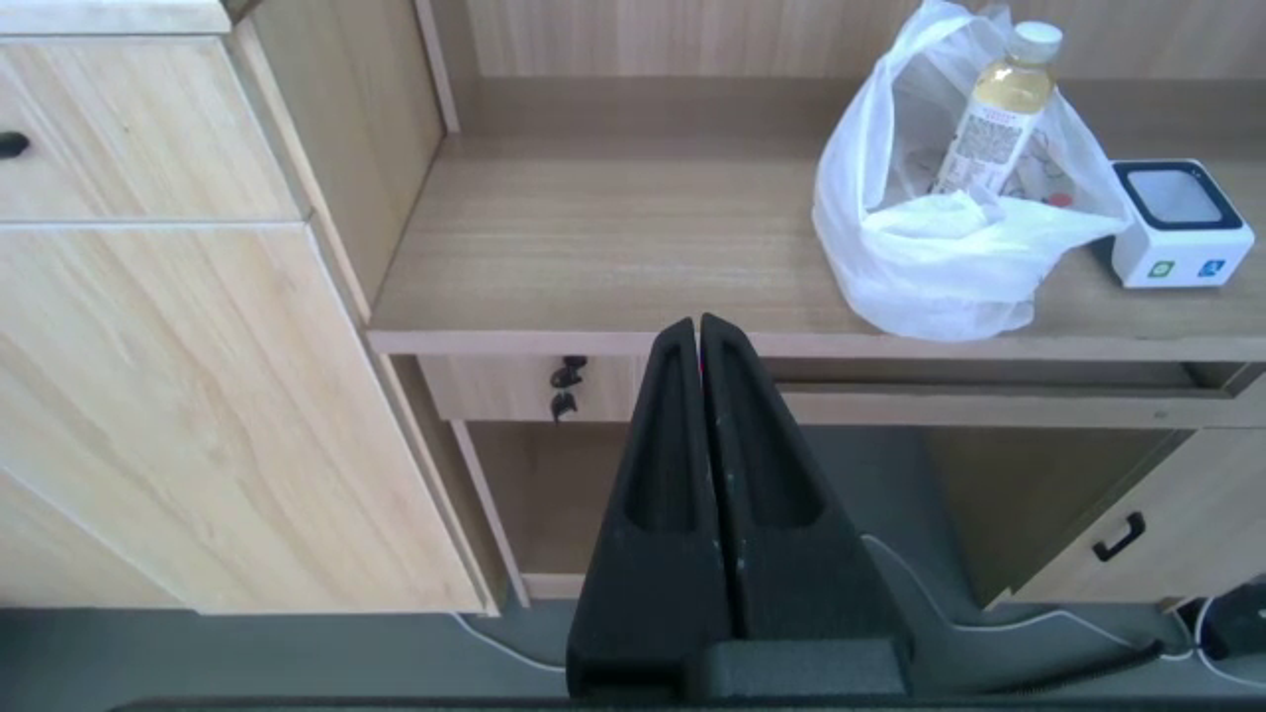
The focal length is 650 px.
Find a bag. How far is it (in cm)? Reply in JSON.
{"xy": [942, 258], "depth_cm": 44.6}
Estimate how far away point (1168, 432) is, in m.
0.633
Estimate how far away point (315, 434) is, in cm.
59.0
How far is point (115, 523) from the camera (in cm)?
71.1
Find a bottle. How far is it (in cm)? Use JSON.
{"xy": [1013, 89], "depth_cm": 50.4}
